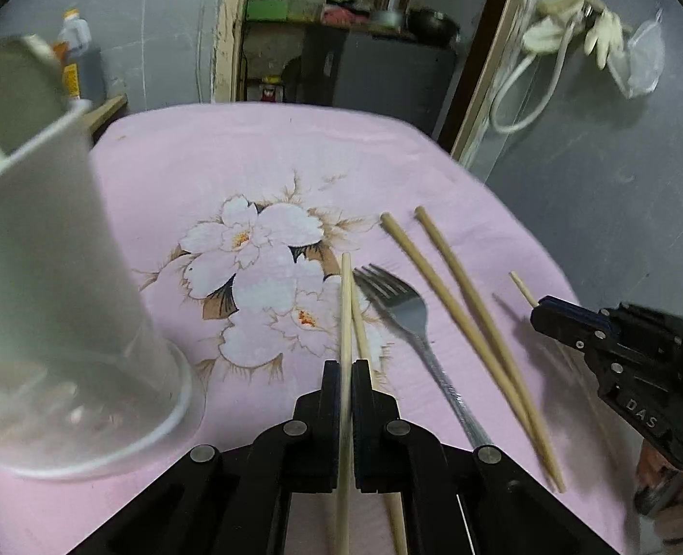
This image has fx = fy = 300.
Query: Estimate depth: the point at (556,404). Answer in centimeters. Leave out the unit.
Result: 14.6
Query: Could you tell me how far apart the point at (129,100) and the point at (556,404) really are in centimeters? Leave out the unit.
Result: 83.6
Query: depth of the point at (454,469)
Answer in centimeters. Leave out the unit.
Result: 6.4
